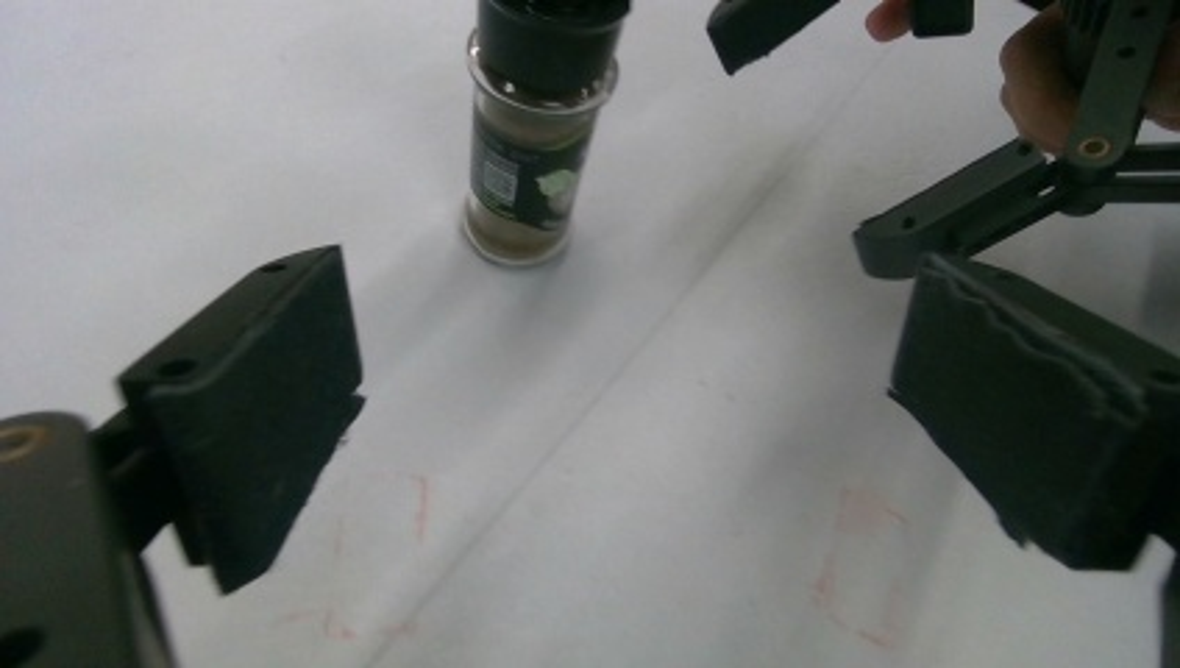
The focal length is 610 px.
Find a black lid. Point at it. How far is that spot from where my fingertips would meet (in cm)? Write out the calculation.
Where the fingertips would meet: at (616, 308), depth ≈ 10.8 cm
Black lid: at (546, 37), depth ≈ 14.1 cm
Ahead = object depth - fingertip depth = 14.1 - 10.8 = 3.3 cm
Right of the fingertips ≈ -1.5 cm
Down from the fingertips ≈ -6.5 cm
Distance = √(ahead² + right² + down²) = √(3.3² + (-1.5)² + (-6.5)²) = 7.4 cm
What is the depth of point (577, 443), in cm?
19.6
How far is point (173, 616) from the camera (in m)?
0.15
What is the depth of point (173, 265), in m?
0.20
